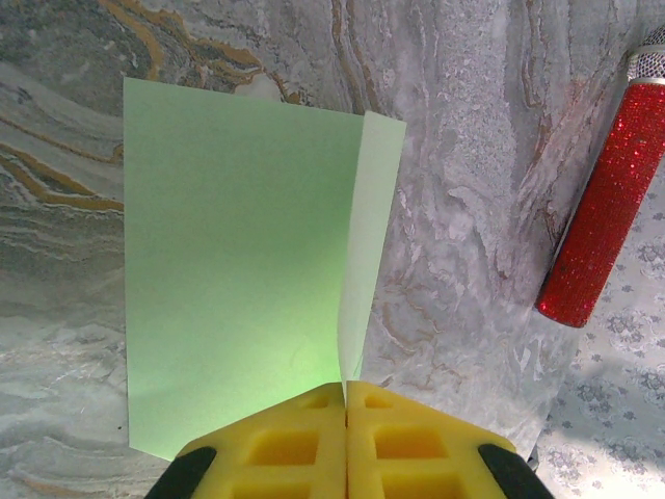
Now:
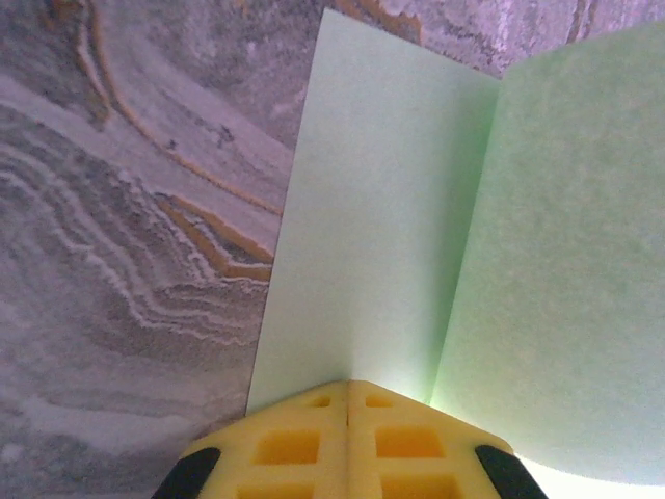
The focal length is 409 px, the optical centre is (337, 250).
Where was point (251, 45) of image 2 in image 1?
[32, 31]
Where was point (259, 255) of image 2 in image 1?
[74, 187]
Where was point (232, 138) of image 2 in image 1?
[30, 97]
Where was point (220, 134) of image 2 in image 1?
[19, 94]
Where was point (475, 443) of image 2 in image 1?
on the gripper
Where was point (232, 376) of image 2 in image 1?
[70, 287]
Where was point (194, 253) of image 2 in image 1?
[14, 181]
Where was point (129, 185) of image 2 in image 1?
out of view
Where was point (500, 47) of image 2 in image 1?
[264, 35]
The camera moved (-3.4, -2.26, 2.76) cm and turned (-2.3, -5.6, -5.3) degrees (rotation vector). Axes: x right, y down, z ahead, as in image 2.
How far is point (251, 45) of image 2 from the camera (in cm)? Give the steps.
Match in image 1: (32, 31)
Lens distortion: small
Without the rotation = (32, 31) rotated by (2.3, 5.6, 5.3) degrees = (105, -1)
Shift in x = 105 − 251 = -146 px
Pixels from centre = 105 − 337 = -232 px
Depth = (focal length × move right − pixels from centre × move ahead) ÷ shift = (409 × (-3.4) − (-232) × 2.76) ÷ (-146) = (-1390.6 − (-640.32)) ÷ (-146) = -750.28 ÷ (-146) = 5.1 cm
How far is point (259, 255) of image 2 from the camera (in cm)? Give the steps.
Match in image 1: (74, 187)
Lens distortion: small
Without the rotation = (74, 187) rotated by (2.3, 5.6, 5.3) degrees = (133, 153)
Shift in x = 133 − 259 = -126 px
Pixels from centre = 133 − 337 = -204 px
Depth = (focal length × move right − pixels from centre × move ahead) ÷ shift = (409 × (-3.4) − (-204) × 2.76) ÷ (-126) = (-1390.6 − (-563.04)) ÷ (-126) = -827.56 ÷ (-126) = 6.6 cm
